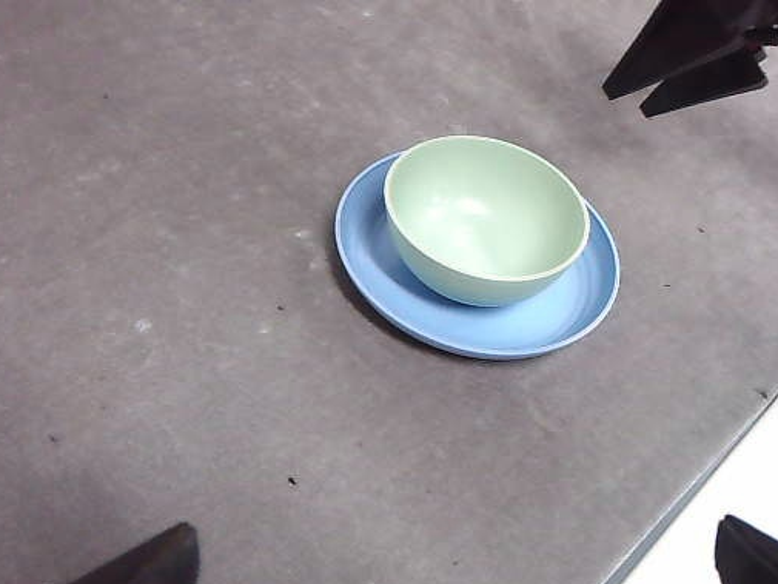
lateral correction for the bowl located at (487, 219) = Right 2.0 cm
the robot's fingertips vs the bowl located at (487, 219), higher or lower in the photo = Lower
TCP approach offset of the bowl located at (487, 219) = 42.8 cm
